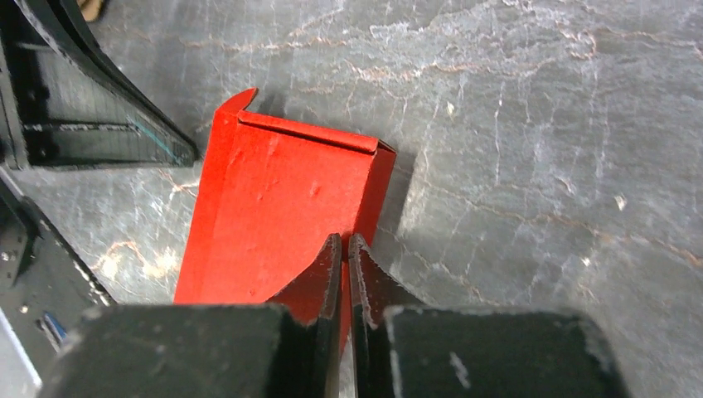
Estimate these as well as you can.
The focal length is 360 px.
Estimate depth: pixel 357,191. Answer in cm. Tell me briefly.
It's about 15.0 centimeters away.

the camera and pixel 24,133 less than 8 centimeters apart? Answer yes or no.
No.

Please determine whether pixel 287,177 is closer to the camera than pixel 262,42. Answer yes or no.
Yes.

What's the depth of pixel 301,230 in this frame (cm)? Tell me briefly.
I'd say 16.3 centimeters.

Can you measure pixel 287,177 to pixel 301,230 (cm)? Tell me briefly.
Looks like 2.6 centimeters.

